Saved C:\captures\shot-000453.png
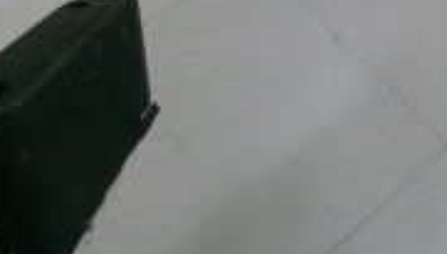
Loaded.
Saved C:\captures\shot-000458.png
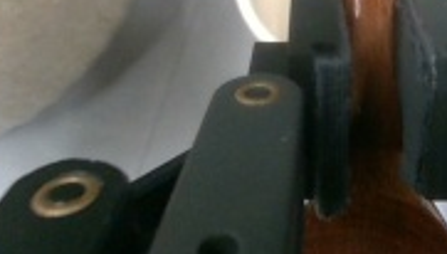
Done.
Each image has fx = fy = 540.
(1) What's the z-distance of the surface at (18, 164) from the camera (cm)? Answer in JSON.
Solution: {"value_cm": 24.3}
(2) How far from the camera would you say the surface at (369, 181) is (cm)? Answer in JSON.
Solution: {"value_cm": 10.0}
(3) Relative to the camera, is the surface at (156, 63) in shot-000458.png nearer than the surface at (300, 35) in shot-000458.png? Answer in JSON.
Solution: {"value": false}
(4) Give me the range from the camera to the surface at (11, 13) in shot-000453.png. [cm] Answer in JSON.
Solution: {"value_cm": 18.1}
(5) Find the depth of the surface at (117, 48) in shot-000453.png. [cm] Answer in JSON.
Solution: {"value_cm": 9.2}
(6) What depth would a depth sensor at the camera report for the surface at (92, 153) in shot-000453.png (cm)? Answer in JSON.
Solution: {"value_cm": 8.8}
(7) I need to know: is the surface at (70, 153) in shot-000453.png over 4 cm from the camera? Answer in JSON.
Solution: {"value": true}
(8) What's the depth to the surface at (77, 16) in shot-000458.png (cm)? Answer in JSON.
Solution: {"value_cm": 19.1}
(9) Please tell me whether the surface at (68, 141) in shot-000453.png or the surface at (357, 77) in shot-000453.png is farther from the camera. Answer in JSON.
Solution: {"value": "surface at (357, 77) in shot-000453.png"}
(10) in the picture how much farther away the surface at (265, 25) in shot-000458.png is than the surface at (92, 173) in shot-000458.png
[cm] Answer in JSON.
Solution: {"value_cm": 7.2}
